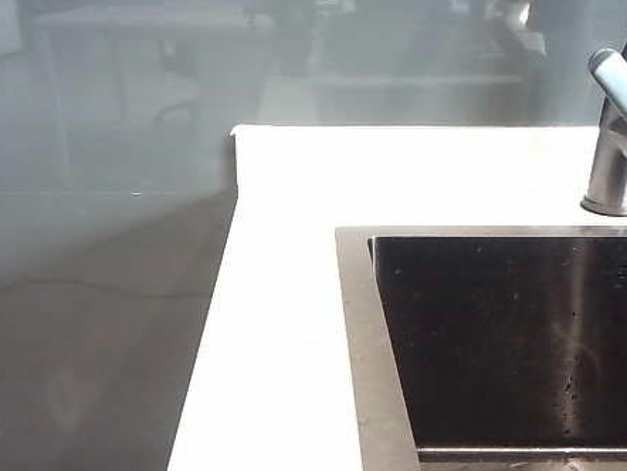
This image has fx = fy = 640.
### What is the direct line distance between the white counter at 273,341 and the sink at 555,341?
The distance separating the white counter at 273,341 and the sink at 555,341 is roughly 283 mm.

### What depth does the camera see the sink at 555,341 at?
Relative to the camera, the sink at 555,341 sits at a depth of 531 mm.

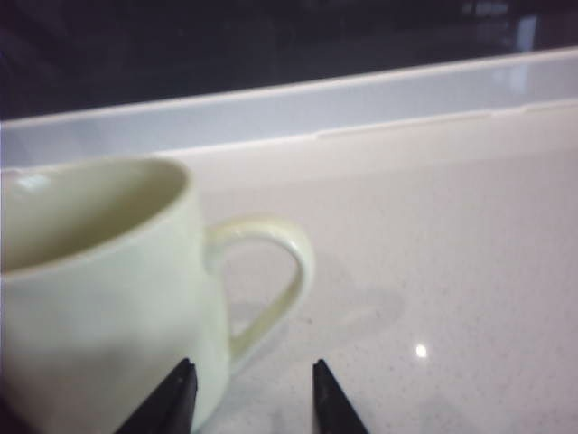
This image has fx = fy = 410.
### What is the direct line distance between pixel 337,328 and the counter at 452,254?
The distance separating pixel 337,328 and the counter at 452,254 is roughly 89 mm.

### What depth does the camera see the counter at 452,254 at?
Relative to the camera, the counter at 452,254 sits at a depth of 243 mm.

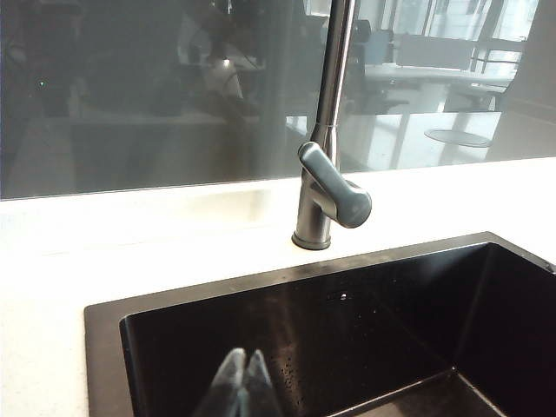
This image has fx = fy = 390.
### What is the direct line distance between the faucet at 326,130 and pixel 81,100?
The distance separating the faucet at 326,130 and pixel 81,100 is roughly 241 mm.

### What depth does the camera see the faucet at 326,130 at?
Relative to the camera, the faucet at 326,130 sits at a depth of 411 mm.

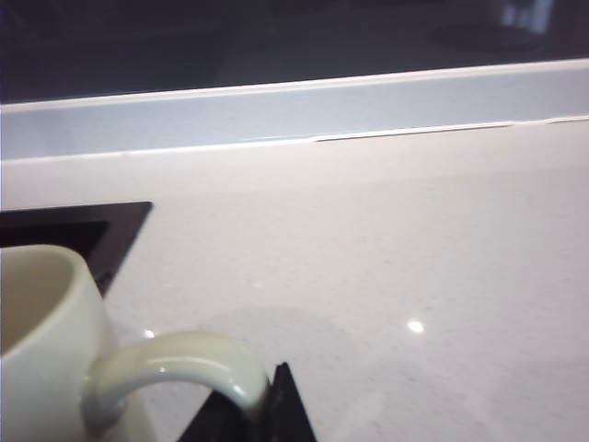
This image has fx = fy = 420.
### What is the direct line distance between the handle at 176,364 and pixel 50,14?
The distance separating the handle at 176,364 and pixel 50,14 is roughly 408 mm.

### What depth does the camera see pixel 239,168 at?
Relative to the camera, pixel 239,168 sits at a depth of 397 mm.

